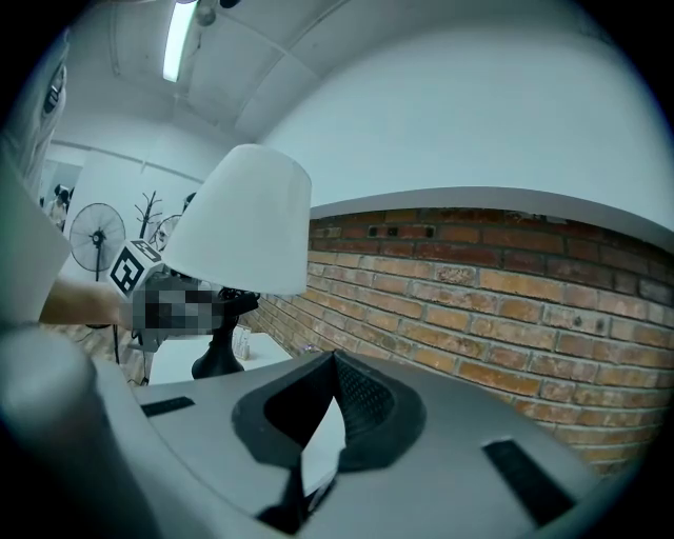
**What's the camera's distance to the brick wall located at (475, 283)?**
The camera is 12.9 inches from the brick wall located at (475, 283).

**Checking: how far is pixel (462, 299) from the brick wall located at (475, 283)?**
About 2.0 inches apart.

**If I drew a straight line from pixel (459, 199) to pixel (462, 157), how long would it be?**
It comes to 3.9 inches.

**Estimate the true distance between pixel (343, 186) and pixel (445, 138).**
Straight line: 12.9 inches.

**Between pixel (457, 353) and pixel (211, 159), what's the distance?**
124.5 inches or so.

